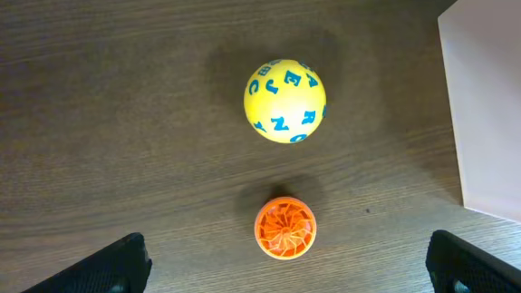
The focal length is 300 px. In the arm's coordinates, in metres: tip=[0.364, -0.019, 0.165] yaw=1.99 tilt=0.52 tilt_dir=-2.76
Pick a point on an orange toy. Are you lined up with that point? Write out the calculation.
Orange toy: at (284, 226)
Going straight down, the gripper lands at: (285, 195)
Error right in the picture ~ -0.001 m
Error up in the picture ~ -0.024 m
Picture right, in the arm's axes = (cos(yaw), sin(yaw)) = (cos(1.99), sin(1.99)) = (-0.407, 0.913)
Picture up, in the arm's axes = (-sin(yaw), cos(yaw)) = (-0.913, -0.407)
Move = error right * picture right + error up * picture up = -0.001 * (-0.407, 0.913) + (-0.024) * (-0.913, -0.407) = (0.022, 0.009) m
New position = tip + move = (0.364, -0.019) + (0.022, 0.009) = (0.386, -0.010) m
Length of the move = sqrt(0.022**2 + 0.009**2) = 0.024 m
Lined up (within 0.02 m)? 0.024 >= 0.02, so no
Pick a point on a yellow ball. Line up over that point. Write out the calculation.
Yellow ball: at (284, 96)
Going straight down, the gripper lands at: (285, 195)
Error right in the picture ~ -0.002 m
Error up in the picture ~ 0.075 m
Picture right, in the arm's axes = (cos(yaw), sin(yaw)) = (cos(1.99), sin(1.99)) = (-0.407, 0.913)
Picture up, in the arm's axes = (-sin(yaw), cos(yaw)) = (-0.913, -0.407)
Move = error right * picture right + error up * picture up = -0.002 * (-0.407, 0.913) + 0.075 * (-0.913, -0.407) = (-0.068, -0.032) m
New position = tip + move = (0.364, -0.019) + (-0.068, -0.032) = (0.296, -0.051) m
Length of the move = sqrt((-0.068)**2 + (-0.032)**2) = 0.075 m
Lined up to begin with (within 0.02 m)? 0.075 >= 0.02, so no
